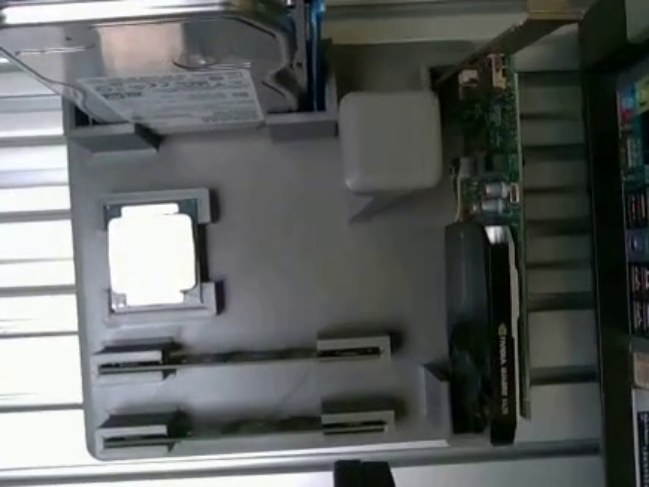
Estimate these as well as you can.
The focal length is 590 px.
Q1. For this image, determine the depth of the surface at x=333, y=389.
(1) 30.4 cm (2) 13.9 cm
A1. 1

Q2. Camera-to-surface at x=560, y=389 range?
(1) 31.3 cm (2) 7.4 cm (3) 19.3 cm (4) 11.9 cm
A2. 1

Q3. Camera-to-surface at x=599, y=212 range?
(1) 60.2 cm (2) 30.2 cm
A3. 2

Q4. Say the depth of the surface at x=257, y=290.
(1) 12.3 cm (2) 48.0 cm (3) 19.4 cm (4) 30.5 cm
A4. 4

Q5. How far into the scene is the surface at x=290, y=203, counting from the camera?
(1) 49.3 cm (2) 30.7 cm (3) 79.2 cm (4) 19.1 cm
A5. 2

